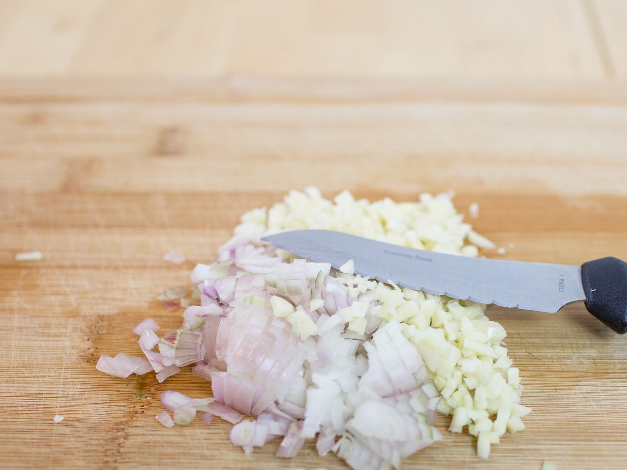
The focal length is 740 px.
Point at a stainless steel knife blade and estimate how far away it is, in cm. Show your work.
Location: (443, 272)
Edge pixels: (265, 238), (583, 297)
Span in pixels = sqrt((583 - 265)^2 + (297 - 238)^2) = 323 px
Physical span: about 10.7 cm
Distance = focal length * physical span / span in pixels = 740 * 10.7 / 323 = 24.5 cm
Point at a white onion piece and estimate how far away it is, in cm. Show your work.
Location: (123, 365)
Edge pixels: (97, 364), (152, 367)
Span in pixels = sqrt((152 - 97)^2 + (367 - 364)^2) = 55 px
Physical span: about 1.8 cm
Distance = focal length * physical span / span in pixels = 740 * 1.8 / 55 = 24.2 cm
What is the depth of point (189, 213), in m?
0.294
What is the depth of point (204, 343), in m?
0.239
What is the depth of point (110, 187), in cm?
30.6
